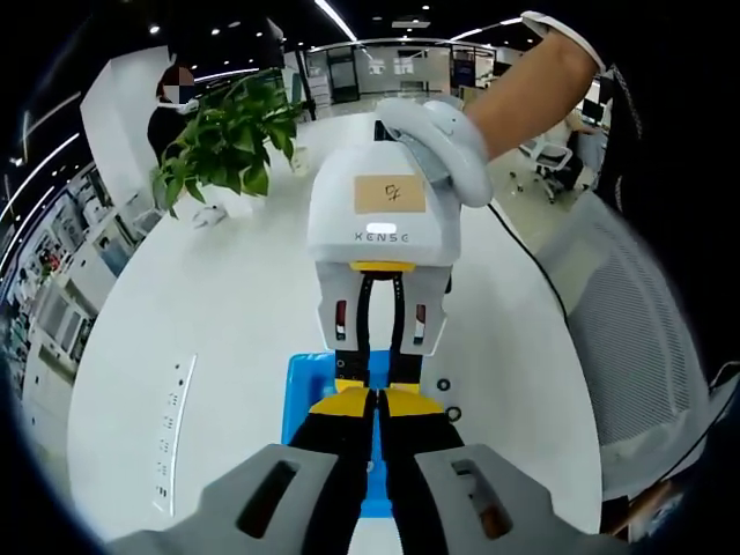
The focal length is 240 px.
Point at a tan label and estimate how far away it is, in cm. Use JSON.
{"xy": [378, 193], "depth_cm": 8.3}
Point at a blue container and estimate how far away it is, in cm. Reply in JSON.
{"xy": [309, 370], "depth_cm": 25.5}
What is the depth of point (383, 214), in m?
0.082
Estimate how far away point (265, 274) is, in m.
0.406
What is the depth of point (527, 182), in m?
1.964
